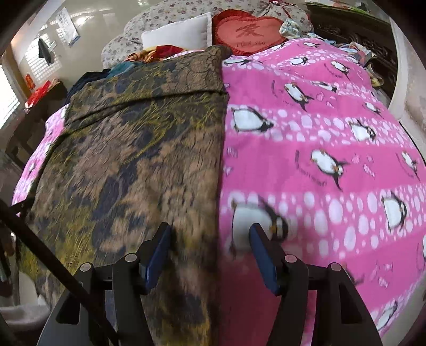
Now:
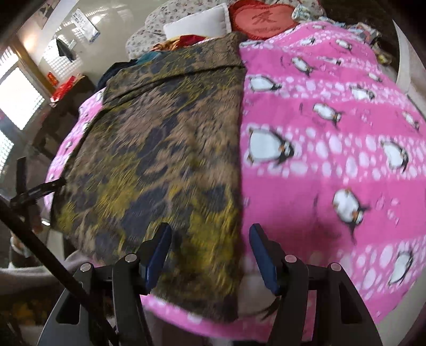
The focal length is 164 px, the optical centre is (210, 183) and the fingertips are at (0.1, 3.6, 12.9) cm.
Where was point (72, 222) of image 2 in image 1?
[37, 275]
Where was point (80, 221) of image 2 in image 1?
[43, 279]
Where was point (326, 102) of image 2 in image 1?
[325, 147]
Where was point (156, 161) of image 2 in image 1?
[112, 233]
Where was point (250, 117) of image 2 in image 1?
[233, 180]
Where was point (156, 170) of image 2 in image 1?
[113, 248]
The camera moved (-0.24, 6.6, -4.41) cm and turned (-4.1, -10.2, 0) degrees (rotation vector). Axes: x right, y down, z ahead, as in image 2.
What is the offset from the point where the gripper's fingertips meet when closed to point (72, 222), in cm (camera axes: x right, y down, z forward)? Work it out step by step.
In image 1: (37, 275)
Lens distortion: too large to triangulate
Depth by eye ≈ 20.9 cm
Right of the camera ≈ -24.5 cm
Down from the camera ≈ 6.9 cm
Offset = (right, down, depth) − fingertips = (-24.5, 6.9, 20.9) − (0.1, 3.6, 12.9) = (-24.6, 3.3, 8.0) cm
Between the fingers? no
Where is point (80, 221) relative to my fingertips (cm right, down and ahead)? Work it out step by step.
In image 1: (43, 279)
Lens distortion: too large to triangulate
Depth by eye ≈ 20.0 cm
Right of the camera ≈ -21.4 cm
Down from the camera ≈ 6.3 cm
Offset = (right, down, depth) − fingertips = (-21.4, 6.3, 20.0) − (0.1, 3.6, 12.9) = (-21.5, 2.7, 7.1) cm
Between the fingers? no
